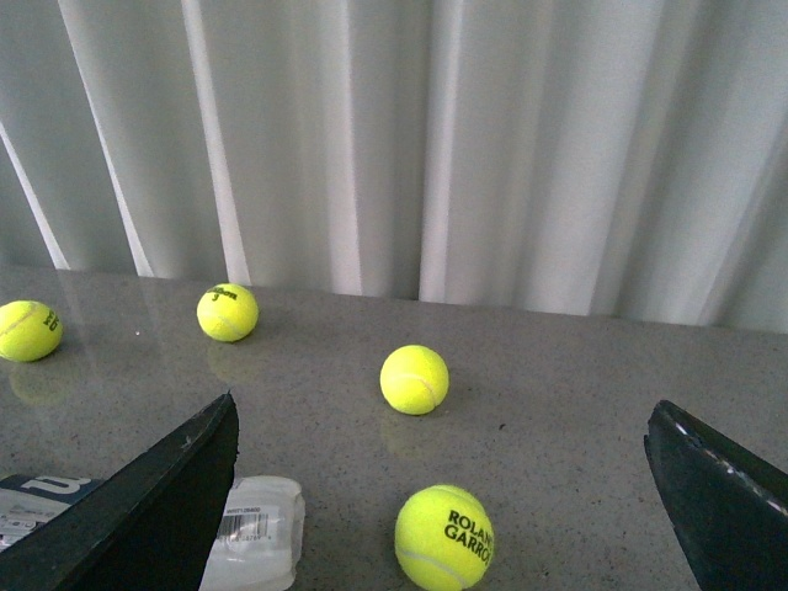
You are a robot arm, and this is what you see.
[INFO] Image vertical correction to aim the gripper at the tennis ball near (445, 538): down
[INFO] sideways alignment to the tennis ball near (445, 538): 1 in right
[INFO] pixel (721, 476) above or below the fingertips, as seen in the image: below
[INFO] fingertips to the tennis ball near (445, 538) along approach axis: 5 in
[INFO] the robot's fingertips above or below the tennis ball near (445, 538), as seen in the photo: above
